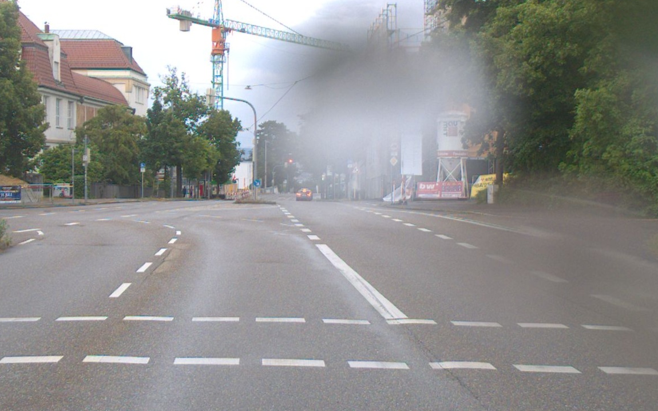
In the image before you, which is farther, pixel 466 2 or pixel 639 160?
pixel 466 2

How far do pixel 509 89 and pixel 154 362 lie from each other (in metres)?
32.9

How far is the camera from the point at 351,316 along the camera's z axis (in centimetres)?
1014

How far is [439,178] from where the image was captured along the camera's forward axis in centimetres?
7228

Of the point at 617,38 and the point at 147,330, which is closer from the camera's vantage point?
the point at 147,330

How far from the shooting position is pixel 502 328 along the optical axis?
964 centimetres

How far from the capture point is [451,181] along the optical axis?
71315 mm

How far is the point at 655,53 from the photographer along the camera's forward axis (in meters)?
39.1

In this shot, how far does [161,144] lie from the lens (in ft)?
251

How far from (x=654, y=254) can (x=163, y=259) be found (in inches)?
385

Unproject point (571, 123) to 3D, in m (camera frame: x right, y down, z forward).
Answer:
(10.59, -3.44, 41.02)

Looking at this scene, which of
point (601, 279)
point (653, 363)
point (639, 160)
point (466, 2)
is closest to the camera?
point (653, 363)

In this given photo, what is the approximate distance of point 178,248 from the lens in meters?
18.9

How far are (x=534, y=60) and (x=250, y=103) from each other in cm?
2035

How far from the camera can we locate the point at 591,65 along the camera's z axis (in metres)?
37.5

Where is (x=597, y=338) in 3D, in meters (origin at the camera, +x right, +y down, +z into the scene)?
(2.60, 1.23, 9.21)

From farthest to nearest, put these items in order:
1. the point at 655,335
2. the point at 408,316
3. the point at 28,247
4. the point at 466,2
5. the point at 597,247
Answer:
the point at 466,2, the point at 597,247, the point at 28,247, the point at 408,316, the point at 655,335

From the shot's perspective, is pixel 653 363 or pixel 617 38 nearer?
pixel 653 363

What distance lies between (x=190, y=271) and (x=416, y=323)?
5.64 m

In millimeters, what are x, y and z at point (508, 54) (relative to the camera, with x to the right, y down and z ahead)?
(7457, -5988, 38642)

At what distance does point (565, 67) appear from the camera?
4638 centimetres

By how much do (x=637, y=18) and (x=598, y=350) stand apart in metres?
31.3

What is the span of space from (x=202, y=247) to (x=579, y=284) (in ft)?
26.6
